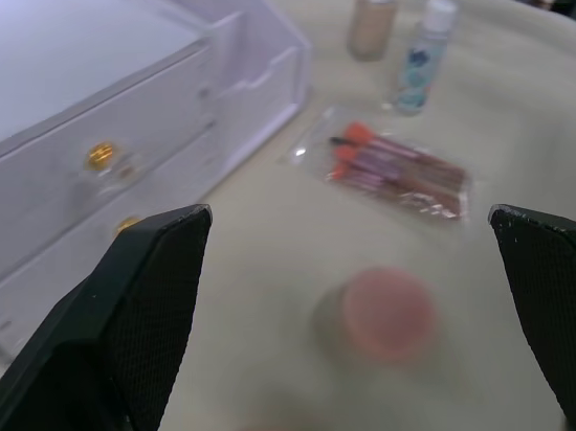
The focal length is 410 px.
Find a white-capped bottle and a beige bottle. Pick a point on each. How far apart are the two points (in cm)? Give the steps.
White-capped bottle: at (416, 76), depth ≈ 36.1 cm
Beige bottle: at (372, 22), depth ≈ 42.0 cm
Difference across the image ≈ 7.7 cm
Depth difference = 42.0 − 36.1 = 5.9 cm
Total distance = √(difference across the image² + depth difference²) = √(7.7² + 5.9²) = 9.7 cm
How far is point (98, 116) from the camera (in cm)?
17.0
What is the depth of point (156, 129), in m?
0.20
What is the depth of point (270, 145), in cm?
34.5
